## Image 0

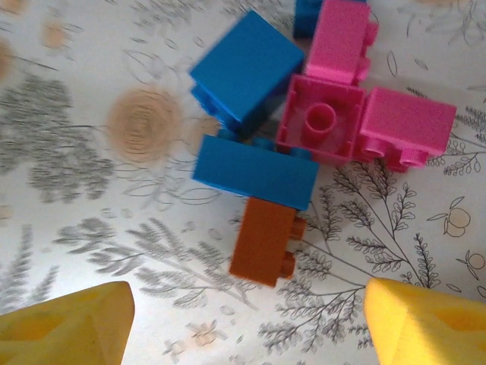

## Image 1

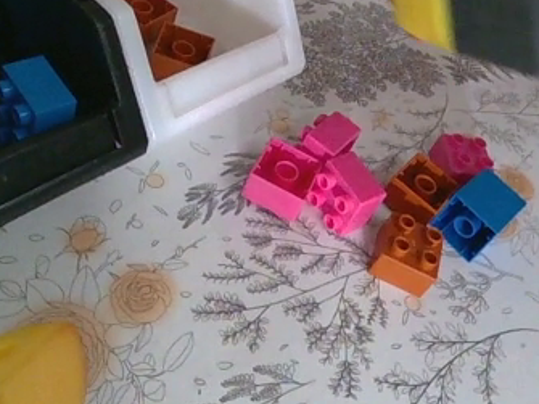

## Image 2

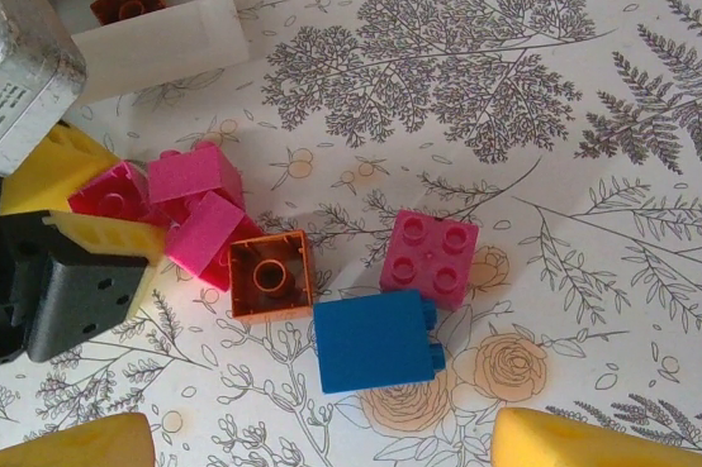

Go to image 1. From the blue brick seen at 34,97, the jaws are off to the right as seen in the photo.
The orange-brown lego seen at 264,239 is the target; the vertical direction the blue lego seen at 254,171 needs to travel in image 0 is down.
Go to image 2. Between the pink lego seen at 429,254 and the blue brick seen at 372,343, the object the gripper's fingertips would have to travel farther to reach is the pink lego.
